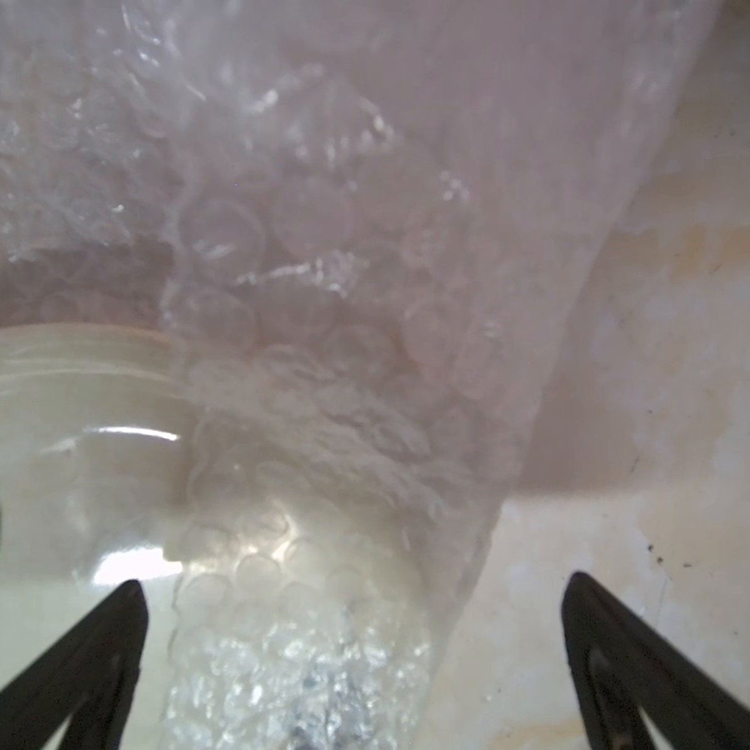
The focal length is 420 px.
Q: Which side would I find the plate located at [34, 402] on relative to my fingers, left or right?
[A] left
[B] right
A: A
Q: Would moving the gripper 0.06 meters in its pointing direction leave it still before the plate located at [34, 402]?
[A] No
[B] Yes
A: A
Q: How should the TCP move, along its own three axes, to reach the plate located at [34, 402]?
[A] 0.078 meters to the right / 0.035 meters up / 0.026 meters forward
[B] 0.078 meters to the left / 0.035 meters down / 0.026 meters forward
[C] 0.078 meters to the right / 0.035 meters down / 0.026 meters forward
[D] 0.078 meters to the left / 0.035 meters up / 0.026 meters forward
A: D
